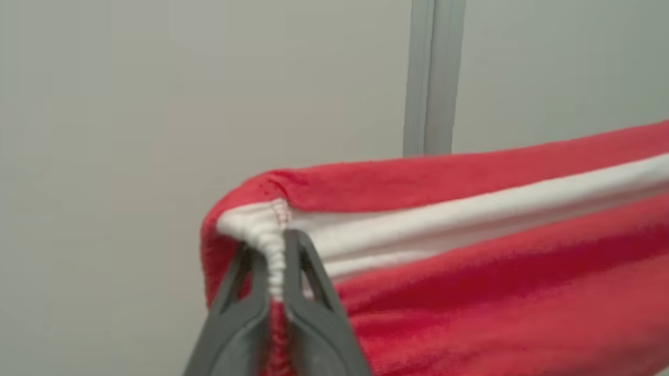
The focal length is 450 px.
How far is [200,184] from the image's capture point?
16.80 inches

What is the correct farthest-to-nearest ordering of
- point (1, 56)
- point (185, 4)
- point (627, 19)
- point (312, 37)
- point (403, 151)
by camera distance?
point (627, 19)
point (403, 151)
point (312, 37)
point (185, 4)
point (1, 56)

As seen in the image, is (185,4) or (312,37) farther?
(312,37)

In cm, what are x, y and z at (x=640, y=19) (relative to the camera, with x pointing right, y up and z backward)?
(41.2, 22.7, -64.5)

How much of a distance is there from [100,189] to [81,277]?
0.087 meters

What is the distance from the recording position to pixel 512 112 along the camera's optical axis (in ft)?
1.940

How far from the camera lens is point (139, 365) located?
43.5 cm

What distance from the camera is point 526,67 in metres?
0.585

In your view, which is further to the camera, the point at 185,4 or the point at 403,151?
the point at 403,151

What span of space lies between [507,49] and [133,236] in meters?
0.478

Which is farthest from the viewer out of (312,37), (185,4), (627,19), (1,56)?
(627,19)

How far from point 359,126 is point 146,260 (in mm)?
263

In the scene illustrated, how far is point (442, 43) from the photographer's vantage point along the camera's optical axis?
0.524 meters

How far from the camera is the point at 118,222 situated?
0.398 meters

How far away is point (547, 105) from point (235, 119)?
1.369 ft

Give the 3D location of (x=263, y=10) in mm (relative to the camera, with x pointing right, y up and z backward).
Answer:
(-66, 165, -418)

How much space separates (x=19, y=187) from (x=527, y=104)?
0.579 metres

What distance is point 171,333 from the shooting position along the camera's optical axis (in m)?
0.444

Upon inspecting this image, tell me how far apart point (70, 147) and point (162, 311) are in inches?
7.27

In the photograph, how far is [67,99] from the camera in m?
0.358

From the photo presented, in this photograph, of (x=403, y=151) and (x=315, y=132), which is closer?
(x=315, y=132)

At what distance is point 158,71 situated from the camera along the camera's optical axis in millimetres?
387

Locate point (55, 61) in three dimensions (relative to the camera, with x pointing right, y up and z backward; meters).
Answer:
(-0.228, 0.105, -0.347)
